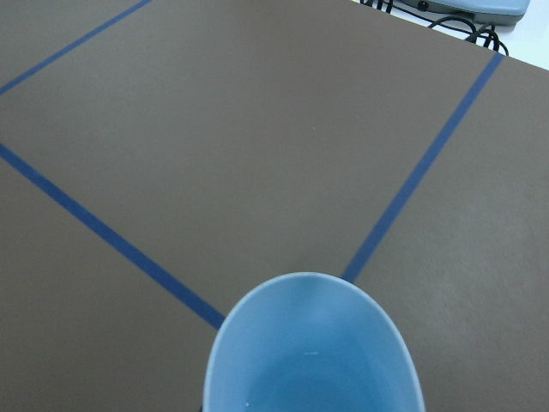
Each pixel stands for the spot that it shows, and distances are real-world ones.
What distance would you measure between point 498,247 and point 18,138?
0.413m

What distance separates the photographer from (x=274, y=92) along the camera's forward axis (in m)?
0.388

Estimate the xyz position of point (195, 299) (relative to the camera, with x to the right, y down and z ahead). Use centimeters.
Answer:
(-5.4, 6.4, 26.7)

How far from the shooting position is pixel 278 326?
0.552ft

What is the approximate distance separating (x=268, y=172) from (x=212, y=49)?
188 mm

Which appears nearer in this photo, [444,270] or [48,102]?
[444,270]

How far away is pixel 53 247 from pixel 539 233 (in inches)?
14.10

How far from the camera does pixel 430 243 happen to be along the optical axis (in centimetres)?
28.6

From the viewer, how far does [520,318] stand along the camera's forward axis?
253 mm

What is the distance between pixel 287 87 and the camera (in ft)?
1.283

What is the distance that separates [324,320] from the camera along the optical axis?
168 mm

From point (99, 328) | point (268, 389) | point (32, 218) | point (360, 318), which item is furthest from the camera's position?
point (32, 218)

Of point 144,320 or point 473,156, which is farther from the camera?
point 473,156

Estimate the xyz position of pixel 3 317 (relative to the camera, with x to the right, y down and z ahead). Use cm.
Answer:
(-18.2, 7.5, 26.4)

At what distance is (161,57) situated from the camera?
1.401 feet

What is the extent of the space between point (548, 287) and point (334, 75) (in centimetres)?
26.0

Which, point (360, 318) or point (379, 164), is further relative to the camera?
point (379, 164)

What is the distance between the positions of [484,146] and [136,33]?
0.388 meters

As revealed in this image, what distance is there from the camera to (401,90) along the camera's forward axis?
38.3 cm

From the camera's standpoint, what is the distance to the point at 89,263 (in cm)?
28.5

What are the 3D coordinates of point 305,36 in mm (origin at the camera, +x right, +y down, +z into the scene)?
(35, -187, 441)

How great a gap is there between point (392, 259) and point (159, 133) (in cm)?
22.9

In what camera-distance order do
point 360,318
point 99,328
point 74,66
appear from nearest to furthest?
1. point 360,318
2. point 99,328
3. point 74,66
